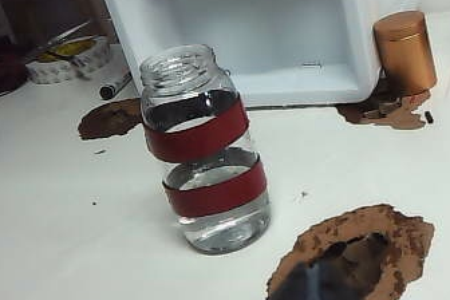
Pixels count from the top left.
**If someone meant to list the bottle at 193,113 and the copper cylinder at 398,32 from right to left but mistakenly went left to right, which would they name first, the bottle at 193,113 or the copper cylinder at 398,32?
A. the copper cylinder
B. the bottle**
B

**Suppose this picture is shown in a mirrored, selfie-style preview. Does the copper cylinder at 398,32 appear on the right or left side of the bottle at 193,113?
A. right
B. left**
B

**If a grayscale depth render shows close things white and distant things black, which would be blacker, the copper cylinder at 398,32 or the bottle at 193,113?
A. the copper cylinder
B. the bottle**
A

**Moving straight at a fixed speed, which of the copper cylinder at 398,32 or the bottle at 193,113 would take the camera fewer seconds to touch?
A. the bottle
B. the copper cylinder**
A

